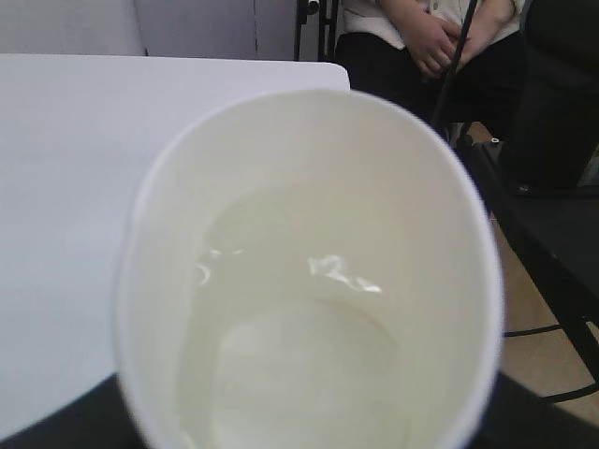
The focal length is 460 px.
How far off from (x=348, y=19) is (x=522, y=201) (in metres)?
0.887

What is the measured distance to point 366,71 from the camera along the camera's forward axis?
1058 mm

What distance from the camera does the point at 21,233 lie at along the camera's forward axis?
0.373 m

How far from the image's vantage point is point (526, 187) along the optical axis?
1.152 ft

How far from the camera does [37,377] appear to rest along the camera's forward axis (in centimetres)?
28.4

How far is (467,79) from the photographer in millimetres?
1087

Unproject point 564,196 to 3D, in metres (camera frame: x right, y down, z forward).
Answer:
(0.197, -0.009, 0.346)

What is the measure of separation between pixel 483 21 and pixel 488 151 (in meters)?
0.695

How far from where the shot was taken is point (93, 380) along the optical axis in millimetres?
283

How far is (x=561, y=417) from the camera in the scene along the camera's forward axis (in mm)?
69

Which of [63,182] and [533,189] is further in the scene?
[63,182]

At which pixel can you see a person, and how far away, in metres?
(421,38), 0.965 metres

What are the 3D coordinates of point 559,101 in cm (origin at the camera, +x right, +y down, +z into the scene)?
(17.1, -7.1, 30.7)

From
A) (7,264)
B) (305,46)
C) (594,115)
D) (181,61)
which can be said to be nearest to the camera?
(594,115)

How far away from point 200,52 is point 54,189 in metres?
1.217

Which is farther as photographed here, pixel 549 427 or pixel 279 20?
pixel 279 20

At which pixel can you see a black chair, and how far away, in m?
(552, 187), 0.345 m

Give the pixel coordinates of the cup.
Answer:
(309, 123)

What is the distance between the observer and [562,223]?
0.331 metres

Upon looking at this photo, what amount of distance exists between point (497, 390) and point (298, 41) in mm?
1047
